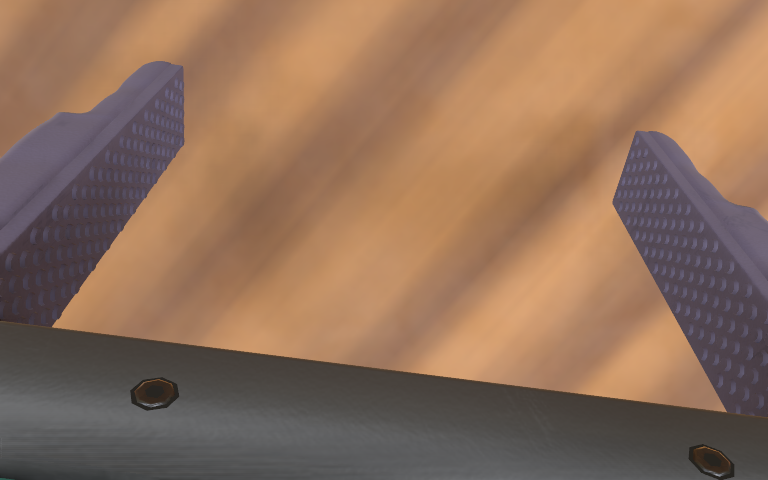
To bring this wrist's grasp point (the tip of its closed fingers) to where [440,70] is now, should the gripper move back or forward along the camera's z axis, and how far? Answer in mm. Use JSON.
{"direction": "forward", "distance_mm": 22}

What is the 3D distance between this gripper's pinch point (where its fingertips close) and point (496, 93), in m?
0.042

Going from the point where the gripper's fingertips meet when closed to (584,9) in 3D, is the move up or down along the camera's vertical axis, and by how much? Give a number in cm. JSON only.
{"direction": "up", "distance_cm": 4.3}

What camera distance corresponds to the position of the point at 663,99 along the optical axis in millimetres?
231

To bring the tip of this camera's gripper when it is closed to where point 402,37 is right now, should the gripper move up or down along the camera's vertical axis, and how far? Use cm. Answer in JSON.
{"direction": "up", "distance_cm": 3.5}

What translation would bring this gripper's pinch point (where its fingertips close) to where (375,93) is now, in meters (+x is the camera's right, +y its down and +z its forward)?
(-0.009, -0.017, 0.024)

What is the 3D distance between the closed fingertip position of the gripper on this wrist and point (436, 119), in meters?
0.029

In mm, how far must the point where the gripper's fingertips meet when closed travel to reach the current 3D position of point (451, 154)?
33

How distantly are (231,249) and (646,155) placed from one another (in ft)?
0.442

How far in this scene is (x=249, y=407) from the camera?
0.073m

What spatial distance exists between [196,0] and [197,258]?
0.275 ft

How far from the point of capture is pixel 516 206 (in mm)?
238

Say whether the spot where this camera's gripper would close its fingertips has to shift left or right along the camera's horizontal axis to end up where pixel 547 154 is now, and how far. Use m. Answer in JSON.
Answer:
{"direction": "right", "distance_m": 0.048}

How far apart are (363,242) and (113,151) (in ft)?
0.344

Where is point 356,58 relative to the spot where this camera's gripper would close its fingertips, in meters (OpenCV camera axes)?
(-0.015, -0.028, 0.021)

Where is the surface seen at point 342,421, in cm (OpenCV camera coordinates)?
(-0.4, 1.9, 7.3)

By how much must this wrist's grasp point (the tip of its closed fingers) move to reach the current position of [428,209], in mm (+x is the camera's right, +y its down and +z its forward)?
(8, 20, 32)

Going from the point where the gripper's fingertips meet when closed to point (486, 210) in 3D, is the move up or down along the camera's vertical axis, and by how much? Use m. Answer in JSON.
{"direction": "down", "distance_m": 0.020}

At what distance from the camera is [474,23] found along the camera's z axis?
22.5 centimetres

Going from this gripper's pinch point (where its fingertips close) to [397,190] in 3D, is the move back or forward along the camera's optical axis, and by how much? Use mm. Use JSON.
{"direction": "forward", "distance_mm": 31}
